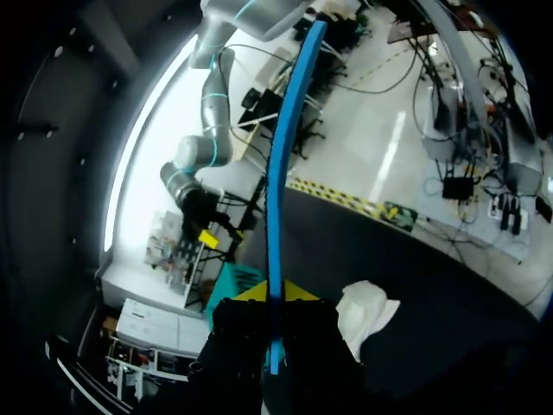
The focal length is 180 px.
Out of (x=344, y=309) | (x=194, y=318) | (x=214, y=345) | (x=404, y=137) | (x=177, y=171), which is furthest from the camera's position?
(x=194, y=318)

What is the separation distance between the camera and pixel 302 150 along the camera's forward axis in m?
2.518

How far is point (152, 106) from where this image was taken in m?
2.039

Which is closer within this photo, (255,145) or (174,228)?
(174,228)

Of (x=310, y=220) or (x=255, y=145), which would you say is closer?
(x=310, y=220)

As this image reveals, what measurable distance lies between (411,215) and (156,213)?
3.463 metres

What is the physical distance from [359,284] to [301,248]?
327 millimetres

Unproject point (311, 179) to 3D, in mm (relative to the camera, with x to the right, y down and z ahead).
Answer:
(393, -394, 2106)

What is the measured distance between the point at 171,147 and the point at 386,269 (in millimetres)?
3197

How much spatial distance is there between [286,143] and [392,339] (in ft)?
1.241

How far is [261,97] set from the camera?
179.2 centimetres

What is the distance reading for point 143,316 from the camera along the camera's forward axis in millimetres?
2120

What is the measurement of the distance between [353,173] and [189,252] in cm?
266.8

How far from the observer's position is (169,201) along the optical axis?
2.731 m

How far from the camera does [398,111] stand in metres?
1.219

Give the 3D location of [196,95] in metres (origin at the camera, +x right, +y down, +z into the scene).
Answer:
(-1.372, -1.974, 2.384)

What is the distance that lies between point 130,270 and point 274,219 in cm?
421.7

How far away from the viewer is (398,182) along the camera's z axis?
1097mm

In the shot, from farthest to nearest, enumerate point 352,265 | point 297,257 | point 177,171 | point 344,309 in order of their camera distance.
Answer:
1. point 297,257
2. point 177,171
3. point 352,265
4. point 344,309

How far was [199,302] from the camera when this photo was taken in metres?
3.114

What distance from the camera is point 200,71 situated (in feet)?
7.368

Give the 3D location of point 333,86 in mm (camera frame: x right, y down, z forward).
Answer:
(923, -2117, 2437)

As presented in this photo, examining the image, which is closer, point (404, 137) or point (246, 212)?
point (404, 137)
